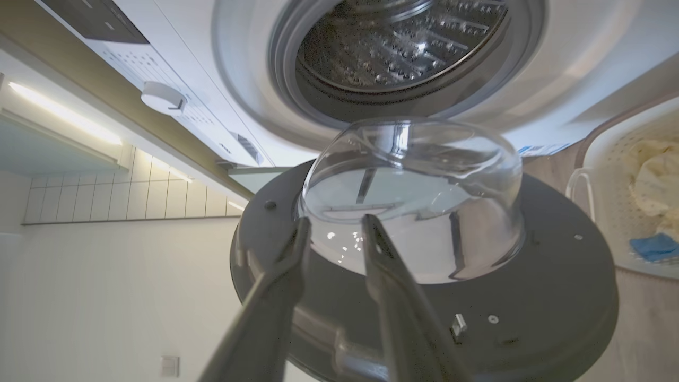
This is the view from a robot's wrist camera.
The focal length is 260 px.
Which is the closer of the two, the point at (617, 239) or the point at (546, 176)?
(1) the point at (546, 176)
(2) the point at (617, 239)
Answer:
(2)
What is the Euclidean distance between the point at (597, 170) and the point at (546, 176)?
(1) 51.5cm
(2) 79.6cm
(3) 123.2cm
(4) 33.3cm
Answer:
(4)
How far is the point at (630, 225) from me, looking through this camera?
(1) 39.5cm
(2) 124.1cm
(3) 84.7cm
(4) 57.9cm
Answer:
(1)
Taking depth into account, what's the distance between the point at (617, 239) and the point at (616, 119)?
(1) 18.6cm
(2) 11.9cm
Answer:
(1)
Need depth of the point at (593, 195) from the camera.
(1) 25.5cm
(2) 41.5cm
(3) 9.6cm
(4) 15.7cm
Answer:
(2)
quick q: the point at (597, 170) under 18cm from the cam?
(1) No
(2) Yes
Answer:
(1)
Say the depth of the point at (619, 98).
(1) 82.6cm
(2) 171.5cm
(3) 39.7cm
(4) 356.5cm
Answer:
(3)
